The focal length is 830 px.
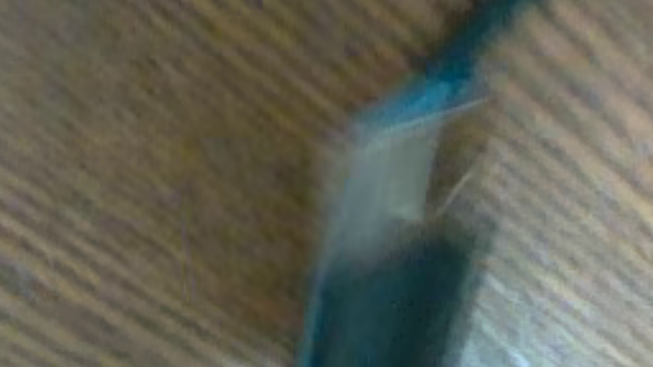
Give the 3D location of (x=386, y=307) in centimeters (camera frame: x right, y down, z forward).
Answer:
(0.6, 1.3, 8.7)

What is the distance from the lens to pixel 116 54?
7.8 centimetres

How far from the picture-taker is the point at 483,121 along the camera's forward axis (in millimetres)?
85

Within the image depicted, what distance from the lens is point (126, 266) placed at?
83 mm

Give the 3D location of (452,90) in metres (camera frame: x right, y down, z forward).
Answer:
(0.013, -0.009, 0.084)

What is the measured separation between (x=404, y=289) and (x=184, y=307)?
0.90 inches

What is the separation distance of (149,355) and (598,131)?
0.172 feet

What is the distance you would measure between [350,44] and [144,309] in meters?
0.034

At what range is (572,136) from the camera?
0.087 meters

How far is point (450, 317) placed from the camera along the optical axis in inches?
3.50

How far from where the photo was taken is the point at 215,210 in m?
0.083

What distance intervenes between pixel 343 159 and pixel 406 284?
0.050 ft

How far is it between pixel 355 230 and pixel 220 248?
14 millimetres

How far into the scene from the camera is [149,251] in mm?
83

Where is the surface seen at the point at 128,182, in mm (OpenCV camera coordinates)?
(-19, 0, 81)

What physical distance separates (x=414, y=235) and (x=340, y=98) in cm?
1.6

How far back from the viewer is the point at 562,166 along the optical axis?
8.7 cm

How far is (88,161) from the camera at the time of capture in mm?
80
